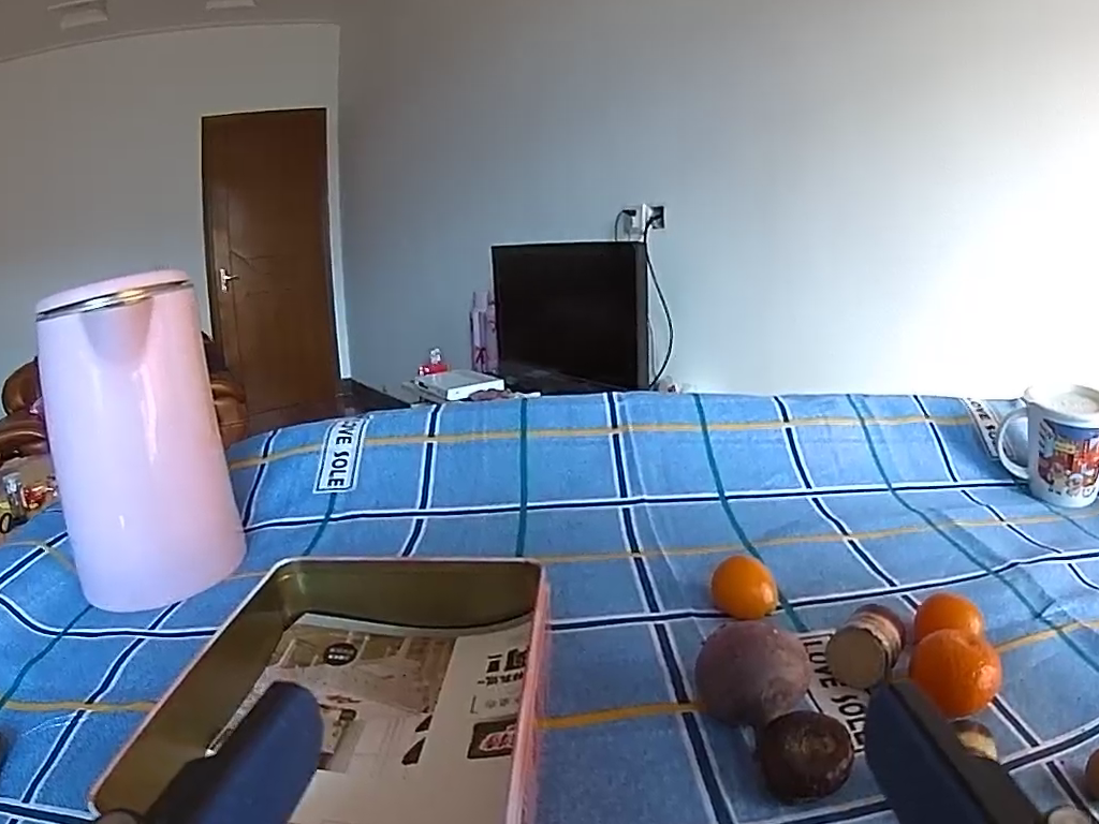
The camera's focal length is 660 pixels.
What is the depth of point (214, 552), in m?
0.40
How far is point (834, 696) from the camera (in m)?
0.29
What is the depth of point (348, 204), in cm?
384.0
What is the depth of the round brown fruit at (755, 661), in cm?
27.4
